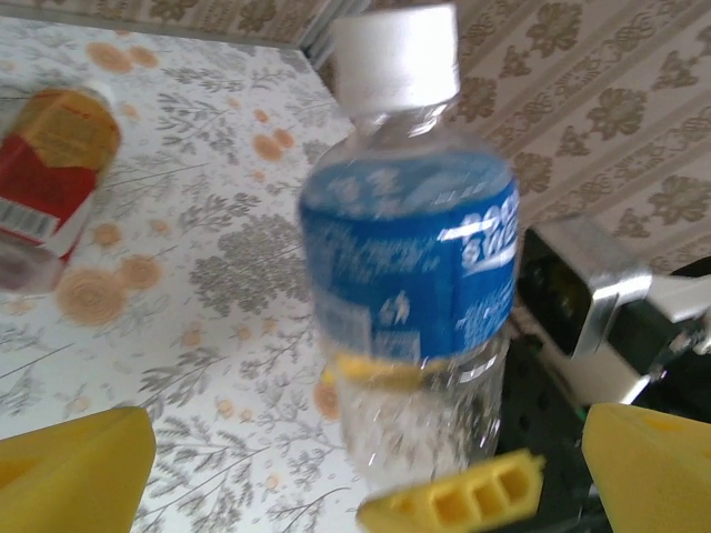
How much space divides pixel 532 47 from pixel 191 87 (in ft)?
1.48

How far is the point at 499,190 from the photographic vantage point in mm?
109

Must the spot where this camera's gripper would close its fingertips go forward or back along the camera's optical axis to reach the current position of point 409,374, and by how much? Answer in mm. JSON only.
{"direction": "forward", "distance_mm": 37}

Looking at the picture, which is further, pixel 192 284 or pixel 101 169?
pixel 192 284

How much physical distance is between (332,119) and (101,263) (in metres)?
0.43

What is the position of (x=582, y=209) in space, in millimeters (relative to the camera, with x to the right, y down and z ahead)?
(321, -83, 618)

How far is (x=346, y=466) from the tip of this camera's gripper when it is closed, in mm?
324

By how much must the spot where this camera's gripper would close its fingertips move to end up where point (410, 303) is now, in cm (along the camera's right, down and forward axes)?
(1.1, -2.5, 1.8)

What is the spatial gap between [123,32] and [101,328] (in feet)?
1.12

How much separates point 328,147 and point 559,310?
1.674 ft

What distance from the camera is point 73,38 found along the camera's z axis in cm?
41.6

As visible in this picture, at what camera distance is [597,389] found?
0.17 m

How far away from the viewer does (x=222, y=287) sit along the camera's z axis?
392 mm

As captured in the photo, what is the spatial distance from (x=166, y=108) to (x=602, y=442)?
48.7 centimetres

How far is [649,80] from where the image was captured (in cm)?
53.3

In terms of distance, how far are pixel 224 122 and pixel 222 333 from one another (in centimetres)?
26.3

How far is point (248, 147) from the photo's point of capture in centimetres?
50.6

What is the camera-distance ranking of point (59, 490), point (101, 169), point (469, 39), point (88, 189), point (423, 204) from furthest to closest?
point (469, 39)
point (101, 169)
point (88, 189)
point (423, 204)
point (59, 490)

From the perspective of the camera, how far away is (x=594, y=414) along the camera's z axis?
0.09 meters

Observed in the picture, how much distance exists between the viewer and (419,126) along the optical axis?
12.1 centimetres

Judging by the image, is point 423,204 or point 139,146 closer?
point 423,204

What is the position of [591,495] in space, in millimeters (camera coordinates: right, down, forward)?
(82, 81, 151)

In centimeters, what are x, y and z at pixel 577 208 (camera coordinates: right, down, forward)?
(31.4, -8.5, 62.1)

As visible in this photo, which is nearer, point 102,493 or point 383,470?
point 102,493

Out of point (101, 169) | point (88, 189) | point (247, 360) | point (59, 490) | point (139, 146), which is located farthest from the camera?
point (139, 146)

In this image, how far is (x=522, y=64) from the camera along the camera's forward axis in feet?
1.98

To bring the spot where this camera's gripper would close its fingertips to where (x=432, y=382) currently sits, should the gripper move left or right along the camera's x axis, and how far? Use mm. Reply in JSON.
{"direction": "right", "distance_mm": 21}
